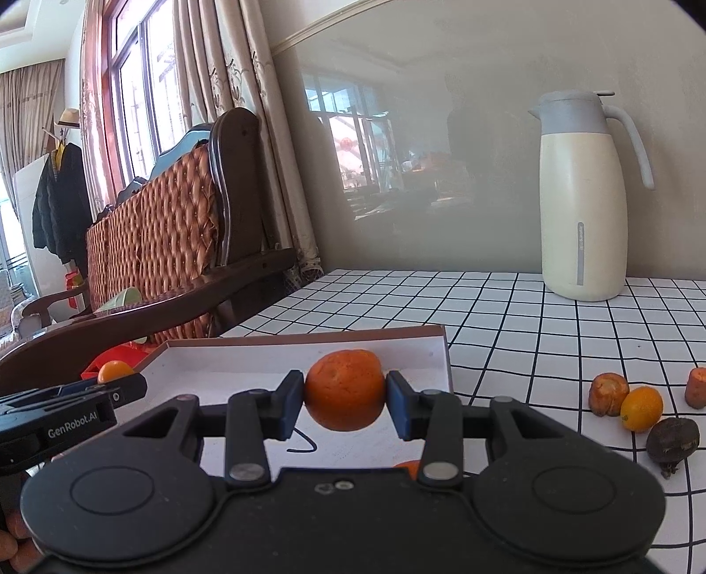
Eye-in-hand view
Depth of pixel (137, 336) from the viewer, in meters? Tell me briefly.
Roughly 0.423 m from the viewpoint.
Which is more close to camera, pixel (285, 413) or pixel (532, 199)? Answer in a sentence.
That would be pixel (285, 413).
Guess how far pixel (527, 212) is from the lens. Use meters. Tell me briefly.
Somewhere near 0.468 m.
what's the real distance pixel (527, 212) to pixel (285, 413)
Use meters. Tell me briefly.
Straight line: 0.520 m.
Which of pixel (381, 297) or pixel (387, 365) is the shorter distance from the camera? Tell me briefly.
Pixel (387, 365), it seems.
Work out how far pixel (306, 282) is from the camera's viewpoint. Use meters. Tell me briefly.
Depth: 0.752 m.
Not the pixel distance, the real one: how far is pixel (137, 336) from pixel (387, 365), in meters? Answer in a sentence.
That's roughly 0.371 m.
